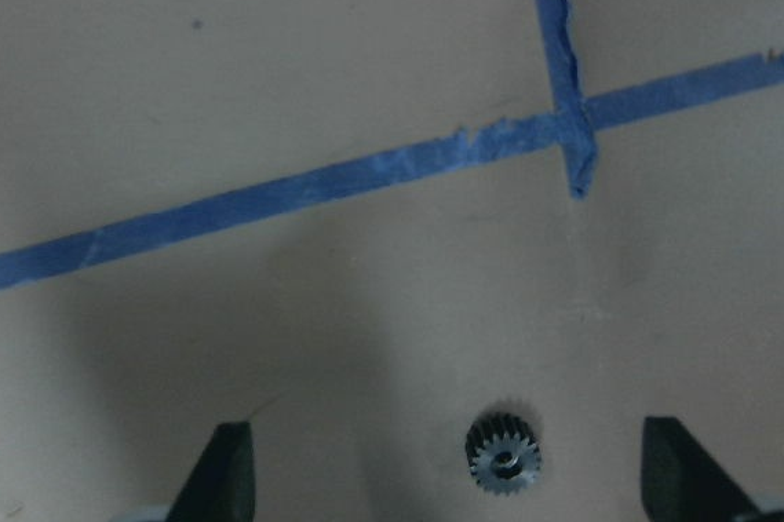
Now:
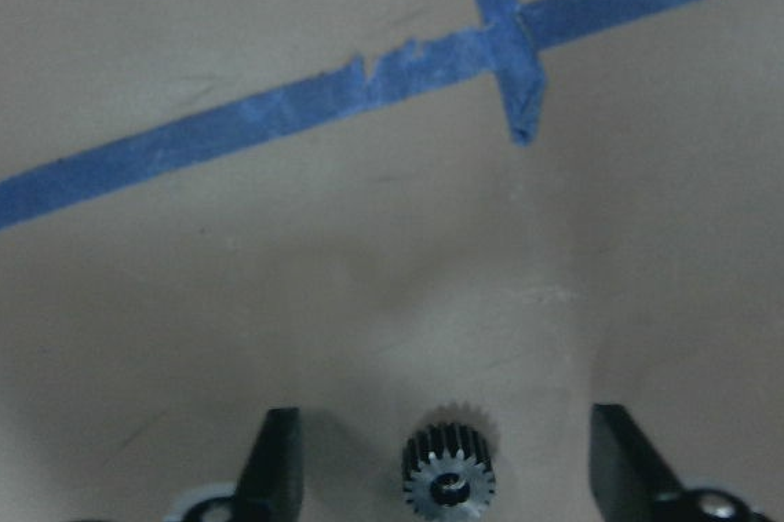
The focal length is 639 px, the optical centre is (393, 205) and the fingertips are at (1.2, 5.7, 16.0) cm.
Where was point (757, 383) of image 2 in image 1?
[744, 392]
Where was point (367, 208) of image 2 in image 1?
[457, 240]
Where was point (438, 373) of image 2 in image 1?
[499, 373]
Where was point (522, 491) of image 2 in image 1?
[559, 471]
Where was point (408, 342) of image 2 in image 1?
[477, 347]
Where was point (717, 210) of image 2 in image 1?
[717, 255]
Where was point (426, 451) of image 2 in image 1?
[490, 433]
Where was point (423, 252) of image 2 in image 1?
[496, 277]
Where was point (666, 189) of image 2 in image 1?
[681, 237]
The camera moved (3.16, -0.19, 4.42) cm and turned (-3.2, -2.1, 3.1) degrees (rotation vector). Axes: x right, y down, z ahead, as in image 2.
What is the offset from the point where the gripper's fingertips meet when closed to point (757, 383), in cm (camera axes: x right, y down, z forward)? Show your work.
Match in image 1: (744, 392)
Lens distortion: small
Without the rotation = (744, 392) rotated by (3.2, 2.1, -3.1) degrees = (779, 337)
Disparity in y = 337 - 383 = -46 px
Pixels from centre = 337 - 205 = 132 px
Depth = (focal length * move down - pixels from centre * move ahead) / disparity = (639 * (-0.19) - 132 * 4.42) / (-46) = (-121.41 - 583.44) / (-46) = -704.85 / (-46) = 15.3 cm
Right of the camera = (x - centre x) * depth / focal length = (757 - 393) * 15.3 / 639 = 8.7 cm
Down from the camera = (y - centre y) * depth / focal length = (383 - 205) * 15.3 / 639 = 4.3 cm
Offset = (right, down, depth) - fingertips = (8.7, 4.3, 15.3) - (1.2, 5.7, 16.0) = (7.5, -1.4, -0.7) cm
If I closed now, would that point be between the fingertips? no
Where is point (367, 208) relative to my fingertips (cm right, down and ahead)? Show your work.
Match in image 1: (457, 240)
Lens distortion: small
Without the rotation = (457, 240) rotated by (3.2, 2.1, -3.1) degrees = (481, 200)
Disparity in x = 481 - 367 = 114 px
Pixels from centre = 481 - 393 = 88 px
Depth = (focal length * move right - pixels from centre * move ahead) / disparity = (639 * 3.16 - 88 * 4.42) / 114 = (2019.24 - 388.96) / 114 = 1630.28 / 114 = 14.3 cm
Right of the camera = (x - centre x) * depth / focal length = (367 - 393) * 14.3 / 639 = -0.6 cm
Down from the camera = (y - centre y) * depth / focal length = (208 - 205) * 14.3 / 639 = 0.1 cm
Offset = (right, down, depth) - fingertips = (-0.6, 0.1, 14.3) - (1.2, 5.7, 16.0) = (-1.8, -5.6, -1.7) cm
If I closed now, would that point be between the fingertips? no
